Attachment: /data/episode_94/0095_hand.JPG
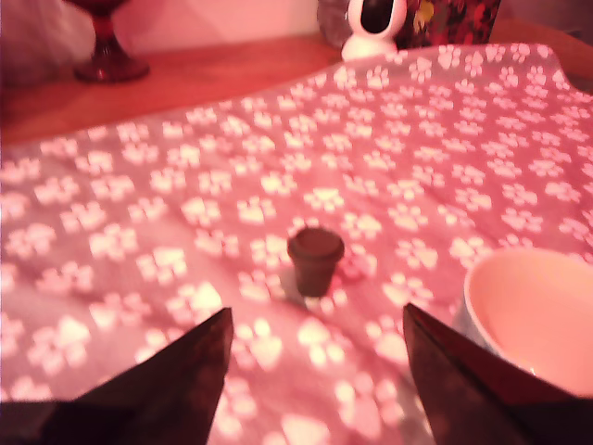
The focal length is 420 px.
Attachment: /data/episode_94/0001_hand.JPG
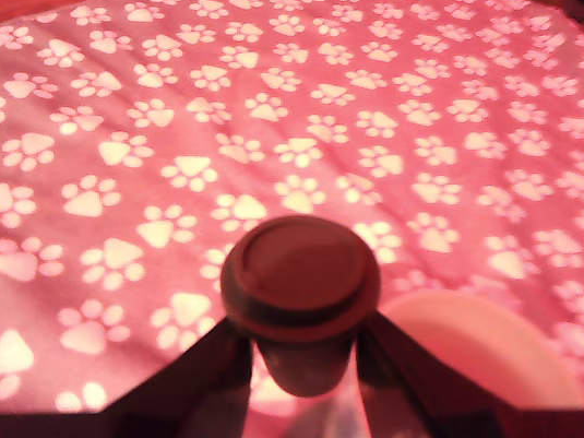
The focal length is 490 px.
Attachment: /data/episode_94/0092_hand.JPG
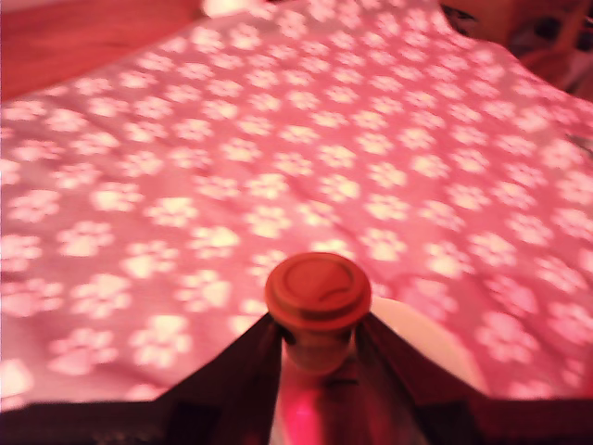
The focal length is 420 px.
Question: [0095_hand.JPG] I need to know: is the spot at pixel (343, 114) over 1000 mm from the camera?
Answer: nope

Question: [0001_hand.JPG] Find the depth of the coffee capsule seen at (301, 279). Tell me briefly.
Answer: 100 mm or so.

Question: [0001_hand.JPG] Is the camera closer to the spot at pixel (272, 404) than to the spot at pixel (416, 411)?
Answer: nope

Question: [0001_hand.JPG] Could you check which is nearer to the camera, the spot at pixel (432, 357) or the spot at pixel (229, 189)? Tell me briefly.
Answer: The spot at pixel (432, 357) is closest.

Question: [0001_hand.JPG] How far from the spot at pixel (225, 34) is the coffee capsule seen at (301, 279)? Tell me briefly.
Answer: roughly 375 mm

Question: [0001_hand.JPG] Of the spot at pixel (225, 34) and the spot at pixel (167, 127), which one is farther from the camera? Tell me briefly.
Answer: I'd go with the spot at pixel (225, 34).

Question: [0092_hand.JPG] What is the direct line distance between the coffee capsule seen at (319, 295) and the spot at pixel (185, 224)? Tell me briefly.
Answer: About 218 mm apart.

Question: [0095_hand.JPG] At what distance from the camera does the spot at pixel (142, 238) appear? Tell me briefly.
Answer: Roughly 318 mm.

